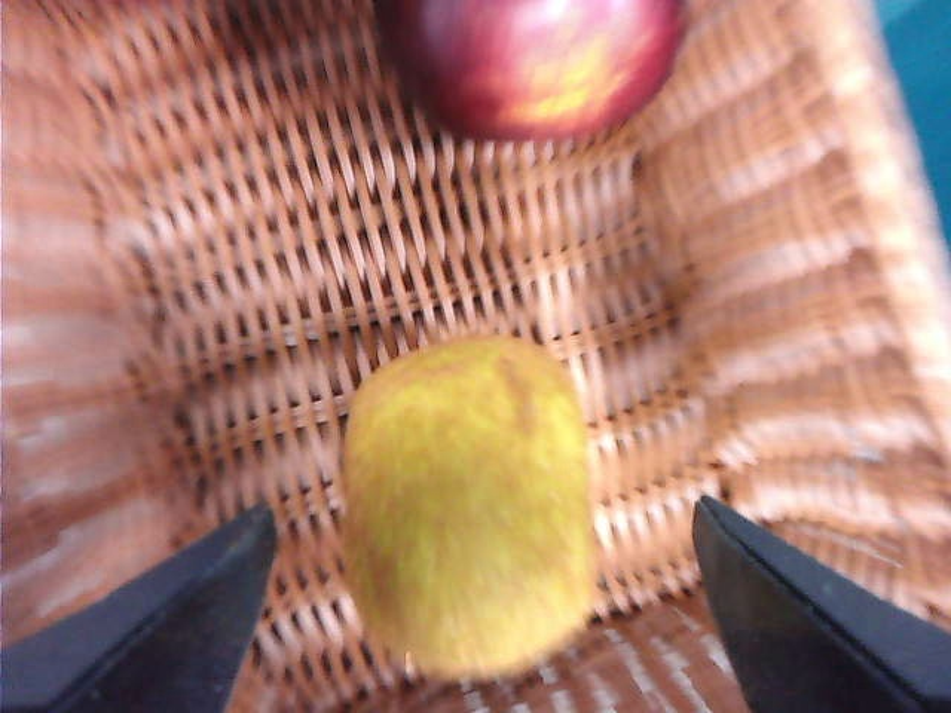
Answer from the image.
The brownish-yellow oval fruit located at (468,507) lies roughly 0.5 cm from the fingertips.
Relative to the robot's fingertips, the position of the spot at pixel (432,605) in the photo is lower.
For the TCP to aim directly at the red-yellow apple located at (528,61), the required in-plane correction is 0.7 cm to the right and 7.9 cm up.
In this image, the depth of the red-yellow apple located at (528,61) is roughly 13.4 cm.
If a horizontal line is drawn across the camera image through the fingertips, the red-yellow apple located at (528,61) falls above it.
